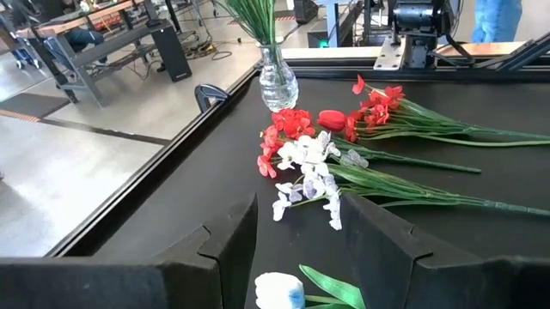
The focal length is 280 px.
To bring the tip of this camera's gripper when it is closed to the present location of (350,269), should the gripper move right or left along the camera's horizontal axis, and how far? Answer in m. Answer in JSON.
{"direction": "right", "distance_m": 0.064}

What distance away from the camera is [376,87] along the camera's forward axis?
553 mm

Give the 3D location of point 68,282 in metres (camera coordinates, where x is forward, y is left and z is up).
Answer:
(0.034, 0.026, -0.016)

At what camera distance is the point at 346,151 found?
403 mm

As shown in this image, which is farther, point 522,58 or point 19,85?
point 19,85

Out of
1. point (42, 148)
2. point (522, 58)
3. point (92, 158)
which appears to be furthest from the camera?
point (42, 148)

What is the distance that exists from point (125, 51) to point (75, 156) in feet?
6.743

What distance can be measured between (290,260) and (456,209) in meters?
0.193

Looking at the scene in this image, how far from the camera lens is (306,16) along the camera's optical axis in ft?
12.738

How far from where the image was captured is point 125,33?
319.1 cm

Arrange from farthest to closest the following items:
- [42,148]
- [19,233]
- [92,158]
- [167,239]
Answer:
[42,148] > [92,158] > [19,233] > [167,239]

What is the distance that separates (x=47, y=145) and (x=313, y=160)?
318.6 centimetres

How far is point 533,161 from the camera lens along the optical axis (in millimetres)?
341

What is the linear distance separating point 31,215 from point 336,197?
234.0 cm

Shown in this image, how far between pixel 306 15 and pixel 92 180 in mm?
3346

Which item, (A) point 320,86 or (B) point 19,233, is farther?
(B) point 19,233

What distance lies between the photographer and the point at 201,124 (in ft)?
1.807

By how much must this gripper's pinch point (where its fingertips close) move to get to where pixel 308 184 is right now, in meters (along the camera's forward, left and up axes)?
(0.228, -0.028, -0.014)

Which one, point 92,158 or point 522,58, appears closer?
point 522,58

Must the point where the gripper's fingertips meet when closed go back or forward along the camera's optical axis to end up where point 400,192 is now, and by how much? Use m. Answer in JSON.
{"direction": "forward", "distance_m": 0.205}

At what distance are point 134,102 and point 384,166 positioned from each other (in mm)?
3192

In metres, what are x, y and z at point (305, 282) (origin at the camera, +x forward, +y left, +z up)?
(0.277, -0.029, -0.126)

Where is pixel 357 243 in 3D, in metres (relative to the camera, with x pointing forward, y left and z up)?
(0.088, -0.025, -0.027)

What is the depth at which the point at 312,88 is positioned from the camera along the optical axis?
0.598m

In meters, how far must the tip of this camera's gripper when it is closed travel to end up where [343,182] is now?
0.244

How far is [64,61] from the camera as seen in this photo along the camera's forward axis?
3011 mm

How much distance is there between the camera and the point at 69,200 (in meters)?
1.915
